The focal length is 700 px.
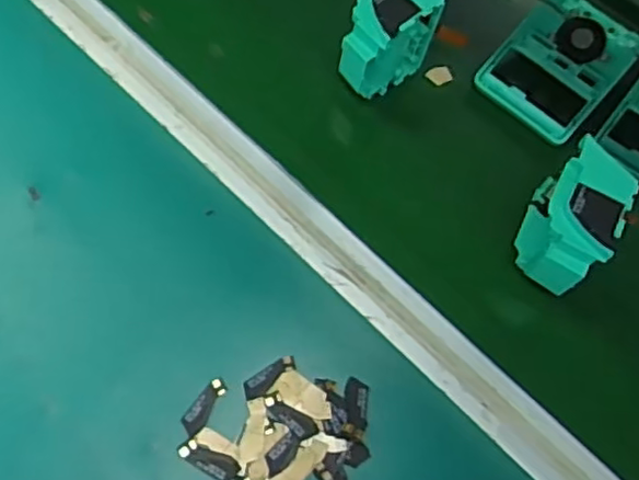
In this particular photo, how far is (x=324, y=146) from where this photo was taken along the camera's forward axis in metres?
0.507

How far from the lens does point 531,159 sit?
503mm

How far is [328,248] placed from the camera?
0.458m

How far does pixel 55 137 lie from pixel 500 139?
0.314 metres

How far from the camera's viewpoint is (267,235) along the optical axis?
0.454m

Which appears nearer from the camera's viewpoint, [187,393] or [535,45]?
[187,393]

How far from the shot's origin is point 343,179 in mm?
509

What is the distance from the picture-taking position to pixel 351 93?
1.634 ft

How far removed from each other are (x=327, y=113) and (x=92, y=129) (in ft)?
0.543

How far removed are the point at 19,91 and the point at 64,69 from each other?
0.034 m

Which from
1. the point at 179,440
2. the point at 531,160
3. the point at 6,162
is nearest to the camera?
the point at 179,440

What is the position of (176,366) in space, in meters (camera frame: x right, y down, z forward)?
(-0.087, 0.077, 0.421)

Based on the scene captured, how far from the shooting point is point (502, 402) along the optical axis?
0.430m

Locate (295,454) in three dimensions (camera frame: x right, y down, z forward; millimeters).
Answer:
(-14, 125, 407)

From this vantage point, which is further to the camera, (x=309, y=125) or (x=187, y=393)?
(x=309, y=125)

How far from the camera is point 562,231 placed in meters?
0.405

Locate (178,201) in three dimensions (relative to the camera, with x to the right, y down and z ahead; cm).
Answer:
(-9.3, -2.6, 45.8)

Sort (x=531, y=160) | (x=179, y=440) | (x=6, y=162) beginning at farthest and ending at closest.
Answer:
(x=531, y=160), (x=6, y=162), (x=179, y=440)

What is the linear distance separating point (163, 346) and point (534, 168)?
0.284m

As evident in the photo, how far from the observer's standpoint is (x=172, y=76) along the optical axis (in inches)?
19.46

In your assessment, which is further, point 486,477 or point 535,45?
point 535,45

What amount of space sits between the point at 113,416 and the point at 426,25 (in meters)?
0.318

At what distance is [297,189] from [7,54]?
22.8 centimetres
